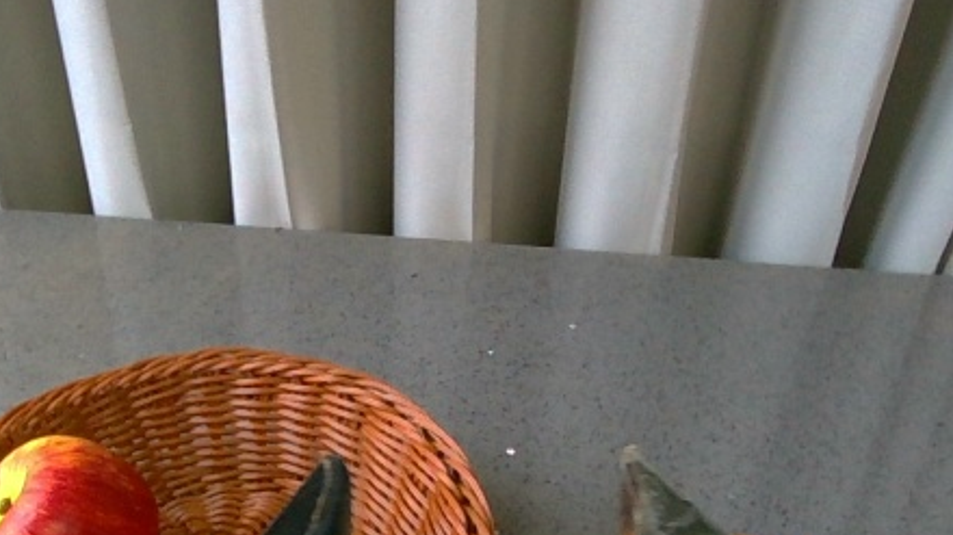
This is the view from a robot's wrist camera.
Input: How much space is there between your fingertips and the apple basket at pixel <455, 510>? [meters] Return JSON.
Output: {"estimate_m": 0.243}
